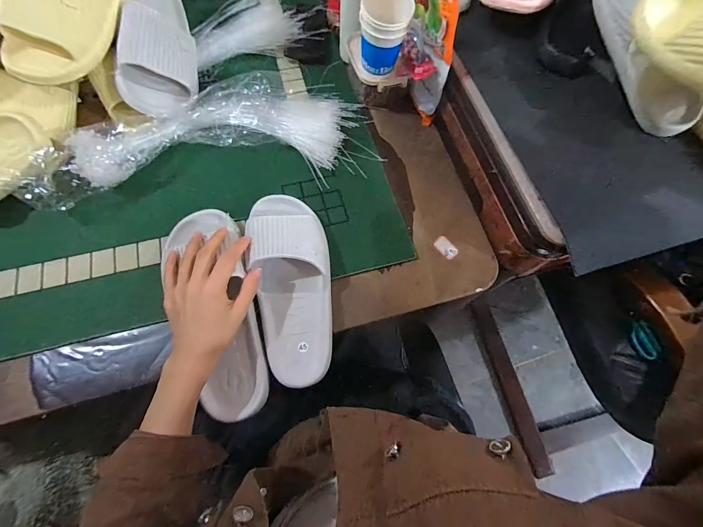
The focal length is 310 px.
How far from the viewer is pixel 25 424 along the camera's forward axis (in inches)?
20.16

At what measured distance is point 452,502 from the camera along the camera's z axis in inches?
9.00

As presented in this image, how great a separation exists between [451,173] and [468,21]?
0.25m

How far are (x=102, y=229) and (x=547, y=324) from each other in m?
1.32

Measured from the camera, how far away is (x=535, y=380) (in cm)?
112.8

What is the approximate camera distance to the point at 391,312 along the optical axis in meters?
0.44

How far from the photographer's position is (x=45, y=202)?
17.20 inches

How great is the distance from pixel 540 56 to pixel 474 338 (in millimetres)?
923

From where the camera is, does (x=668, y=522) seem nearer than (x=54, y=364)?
Yes

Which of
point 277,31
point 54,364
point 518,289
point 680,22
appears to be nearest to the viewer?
point 680,22

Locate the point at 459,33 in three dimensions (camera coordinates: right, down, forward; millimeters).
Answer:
(178, -380, 518)

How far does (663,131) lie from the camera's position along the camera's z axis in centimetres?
42.9

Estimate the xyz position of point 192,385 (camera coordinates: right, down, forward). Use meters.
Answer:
(-0.167, 0.128, 0.329)

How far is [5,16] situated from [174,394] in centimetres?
53.1

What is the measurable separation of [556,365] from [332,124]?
3.738ft

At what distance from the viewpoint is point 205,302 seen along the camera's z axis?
0.34m

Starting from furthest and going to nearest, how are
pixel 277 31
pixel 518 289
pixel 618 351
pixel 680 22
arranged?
pixel 518 289 > pixel 618 351 > pixel 277 31 > pixel 680 22

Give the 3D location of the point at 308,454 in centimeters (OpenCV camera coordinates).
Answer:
(-5.3, 23.2, 38.1)

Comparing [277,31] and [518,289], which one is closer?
[277,31]

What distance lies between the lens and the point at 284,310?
0.41 meters

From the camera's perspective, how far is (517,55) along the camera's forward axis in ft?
1.57

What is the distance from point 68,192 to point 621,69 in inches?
31.48

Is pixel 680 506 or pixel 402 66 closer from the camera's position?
pixel 680 506
